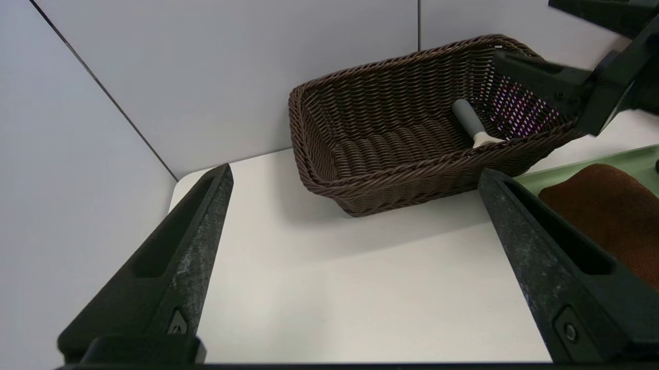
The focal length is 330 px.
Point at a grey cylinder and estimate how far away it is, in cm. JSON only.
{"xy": [463, 109], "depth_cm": 44.3}
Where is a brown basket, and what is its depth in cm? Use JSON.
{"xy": [387, 158], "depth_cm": 44.7}
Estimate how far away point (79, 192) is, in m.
0.342
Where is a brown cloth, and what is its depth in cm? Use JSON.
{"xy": [603, 201], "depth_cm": 29.5}
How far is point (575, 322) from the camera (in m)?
0.072
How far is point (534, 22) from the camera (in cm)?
42.6
